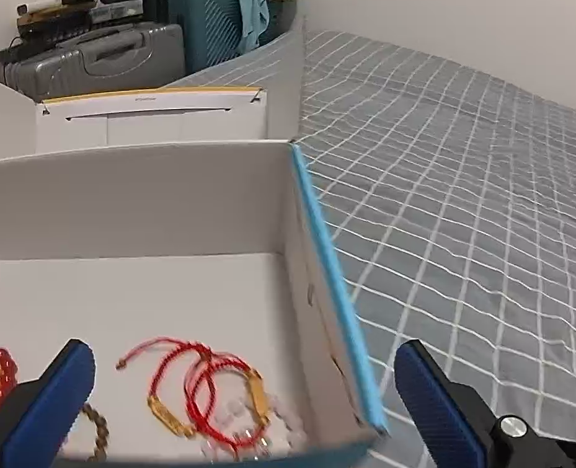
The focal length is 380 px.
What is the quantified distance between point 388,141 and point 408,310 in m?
0.401

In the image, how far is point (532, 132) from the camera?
0.777 meters

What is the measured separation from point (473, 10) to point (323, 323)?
1146 millimetres

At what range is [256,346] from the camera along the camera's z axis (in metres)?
0.284

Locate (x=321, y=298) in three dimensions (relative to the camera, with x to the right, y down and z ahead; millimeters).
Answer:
(19, 36, 211)

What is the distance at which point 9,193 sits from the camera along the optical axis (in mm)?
273

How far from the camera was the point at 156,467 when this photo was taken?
0.123 metres

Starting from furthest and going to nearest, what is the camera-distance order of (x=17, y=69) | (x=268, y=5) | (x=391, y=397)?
1. (x=268, y=5)
2. (x=17, y=69)
3. (x=391, y=397)

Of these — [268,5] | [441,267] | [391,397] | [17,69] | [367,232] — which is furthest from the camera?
[268,5]

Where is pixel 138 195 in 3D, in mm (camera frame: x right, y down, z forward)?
(-124, -33, 301)

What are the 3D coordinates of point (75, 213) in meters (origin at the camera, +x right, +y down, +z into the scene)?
(-0.187, -0.019, 0.301)

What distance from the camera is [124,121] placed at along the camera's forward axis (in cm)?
47.5

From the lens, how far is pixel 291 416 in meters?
0.241

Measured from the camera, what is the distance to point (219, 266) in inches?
13.59

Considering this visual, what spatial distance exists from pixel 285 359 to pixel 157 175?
0.176 meters

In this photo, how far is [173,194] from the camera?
1.005 feet

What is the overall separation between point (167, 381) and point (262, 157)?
185 millimetres

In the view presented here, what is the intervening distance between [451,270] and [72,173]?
375 mm

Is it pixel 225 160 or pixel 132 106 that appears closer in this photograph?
pixel 225 160

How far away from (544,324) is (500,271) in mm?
83

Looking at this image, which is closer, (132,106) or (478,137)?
(132,106)

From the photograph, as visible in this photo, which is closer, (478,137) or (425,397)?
(425,397)

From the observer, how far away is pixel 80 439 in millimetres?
206
